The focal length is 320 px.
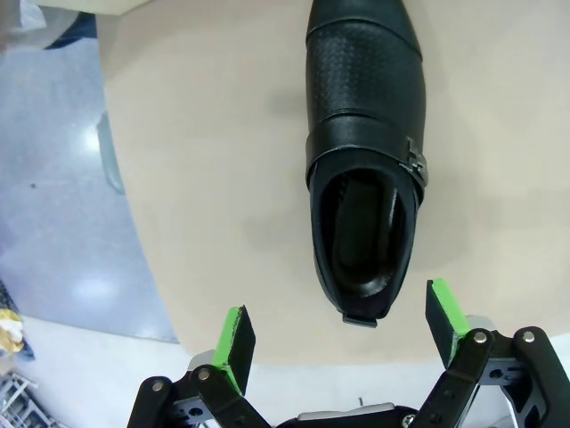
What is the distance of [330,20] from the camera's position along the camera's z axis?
0.194 m

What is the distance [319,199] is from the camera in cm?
18.9

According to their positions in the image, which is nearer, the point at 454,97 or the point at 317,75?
the point at 317,75

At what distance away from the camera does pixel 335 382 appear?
1.624m

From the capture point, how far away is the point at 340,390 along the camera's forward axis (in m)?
1.641

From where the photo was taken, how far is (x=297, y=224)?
299 mm

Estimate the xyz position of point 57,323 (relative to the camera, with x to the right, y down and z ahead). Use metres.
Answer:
(-1.812, 0.820, 2.012)

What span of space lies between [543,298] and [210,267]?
1.269 feet

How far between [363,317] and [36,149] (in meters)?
1.981

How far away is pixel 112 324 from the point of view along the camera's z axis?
5.984ft

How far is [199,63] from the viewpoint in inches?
10.14

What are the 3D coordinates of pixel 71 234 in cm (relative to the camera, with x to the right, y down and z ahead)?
(-125.2, 8.6, 159.7)

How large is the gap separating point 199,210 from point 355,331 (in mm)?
209

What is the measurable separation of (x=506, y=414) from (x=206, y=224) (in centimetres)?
233.5

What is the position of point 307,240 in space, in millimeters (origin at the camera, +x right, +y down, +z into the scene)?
(20, 20, 303)

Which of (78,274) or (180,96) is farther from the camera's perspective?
(78,274)

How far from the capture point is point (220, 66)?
25.6cm

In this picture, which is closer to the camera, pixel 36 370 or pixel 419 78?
pixel 419 78

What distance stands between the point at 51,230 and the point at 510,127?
2.175m

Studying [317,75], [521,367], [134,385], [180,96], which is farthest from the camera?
[134,385]

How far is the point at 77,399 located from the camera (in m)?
2.480

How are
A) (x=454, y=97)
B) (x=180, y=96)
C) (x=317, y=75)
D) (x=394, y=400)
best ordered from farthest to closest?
(x=394, y=400) > (x=180, y=96) > (x=454, y=97) > (x=317, y=75)

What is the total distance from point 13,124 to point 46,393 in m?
3.281
